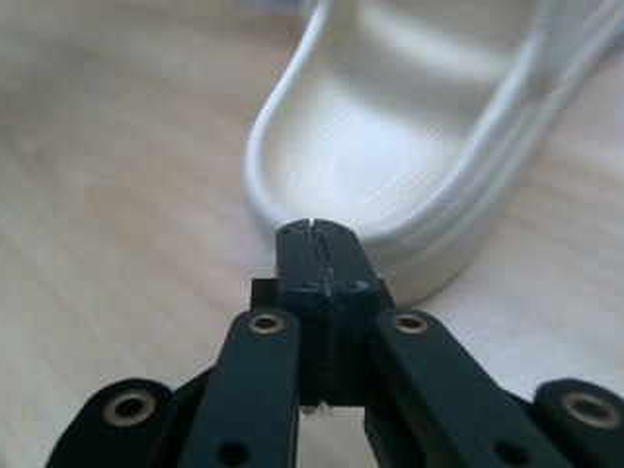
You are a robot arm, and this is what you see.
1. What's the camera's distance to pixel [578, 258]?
15.6 centimetres.
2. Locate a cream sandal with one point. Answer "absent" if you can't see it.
[412, 127]
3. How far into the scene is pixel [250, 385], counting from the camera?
5.7 centimetres.
